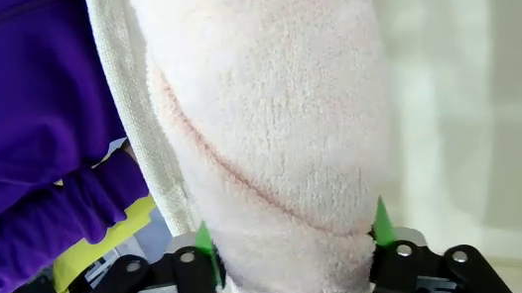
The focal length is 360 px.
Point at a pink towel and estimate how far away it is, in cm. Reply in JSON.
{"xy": [266, 71], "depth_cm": 8.2}
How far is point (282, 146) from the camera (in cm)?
8.8
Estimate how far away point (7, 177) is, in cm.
29.2
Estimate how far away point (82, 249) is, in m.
1.23
